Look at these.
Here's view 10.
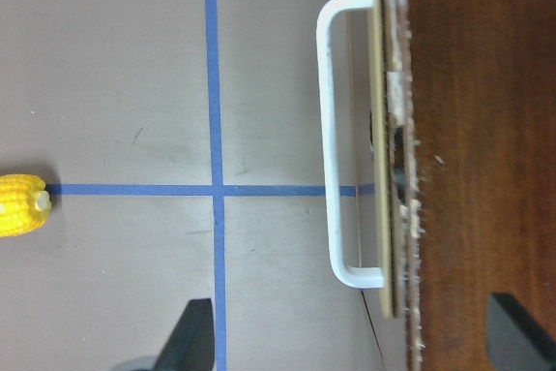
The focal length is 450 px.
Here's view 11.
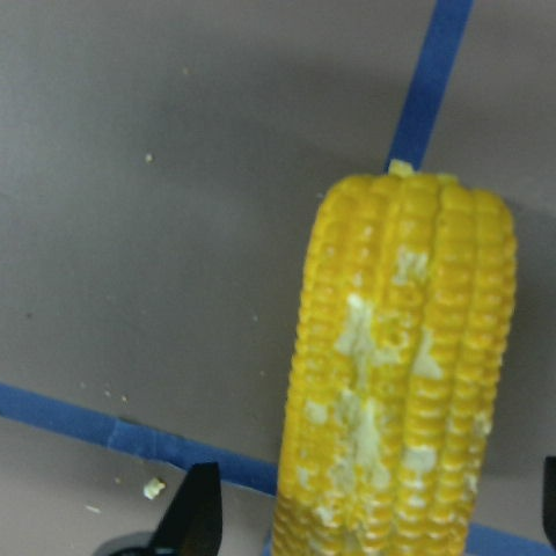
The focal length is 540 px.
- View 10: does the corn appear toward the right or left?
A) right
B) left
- B
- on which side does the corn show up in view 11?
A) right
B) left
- A
